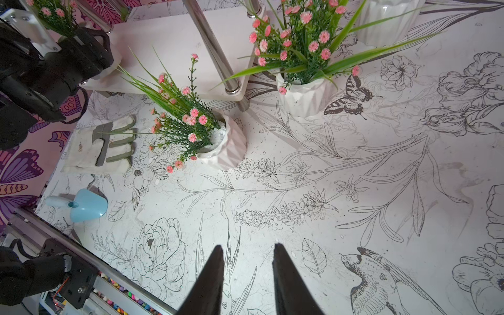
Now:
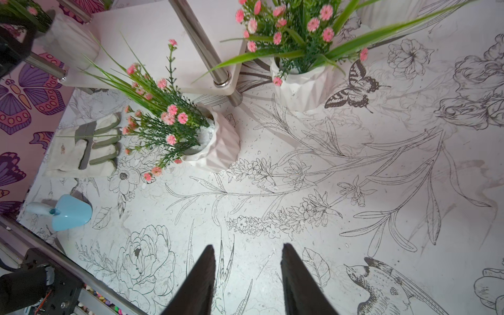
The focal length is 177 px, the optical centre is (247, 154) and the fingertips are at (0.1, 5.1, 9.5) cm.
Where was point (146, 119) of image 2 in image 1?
[169, 120]
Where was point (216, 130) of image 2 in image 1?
[228, 131]
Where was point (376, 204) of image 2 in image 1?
[368, 200]
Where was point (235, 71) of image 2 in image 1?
[244, 79]
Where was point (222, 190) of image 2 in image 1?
[230, 187]
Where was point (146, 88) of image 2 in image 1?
[171, 94]
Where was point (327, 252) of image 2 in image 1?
[324, 242]
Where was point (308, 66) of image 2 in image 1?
[309, 78]
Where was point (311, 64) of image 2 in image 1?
[312, 76]
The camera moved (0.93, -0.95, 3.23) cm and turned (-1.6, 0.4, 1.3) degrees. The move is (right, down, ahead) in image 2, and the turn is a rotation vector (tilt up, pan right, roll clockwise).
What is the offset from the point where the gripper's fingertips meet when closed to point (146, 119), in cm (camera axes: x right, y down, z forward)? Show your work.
Same point in image 1: (169, 120)
Lens distortion: small
Corrected for the turn = (169, 120) rotated by (1.6, -0.4, -1.3) degrees = (166, 117)
Shift in x = 166 - 146 = 20 px
Pixels from centre = 166 - 247 = -81 px
Depth = (focal length * move right - pixels from centre * move ahead) / shift = (177 * 0.93 - (-81) * 3.23) / 20 = (164.61 - (-261.63)) / 20 = 426.24 / 20 = 21.3 cm
Right of the camera: about -12.0 cm
Down from the camera: about -4.0 cm
Offset = (right, down, depth) - fingertips = (-12.0, -4.0, 21.3) - (0.1, 5.1, 9.5) = (-12.1, -9.1, 11.8) cm
Is that point where the fingertips would close? no
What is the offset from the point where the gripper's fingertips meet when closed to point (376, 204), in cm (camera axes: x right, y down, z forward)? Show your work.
Same point in image 1: (368, 200)
Lens distortion: small
Corrected for the turn = (368, 200) rotated by (1.6, -0.4, -1.3) degrees = (366, 192)
Shift in y = 192 - 204 = -12 px
Pixels from centre = 192 - 154 = 38 px
Depth = (focal length * move down - pixels from centre * move ahead) / shift = (177 * (-0.95) - 38 * 3.23) / (-12) = (-168.15 - 122.74) / (-12) = -290.89 / (-12) = 24.2 cm
Right of the camera: about 17.6 cm
Down from the camera: about 6.4 cm
Offset = (right, down, depth) - fingertips = (17.6, 6.4, 24.2) - (0.1, 5.1, 9.5) = (17.5, 1.3, 14.7) cm
Is that point where the fingertips would close? no
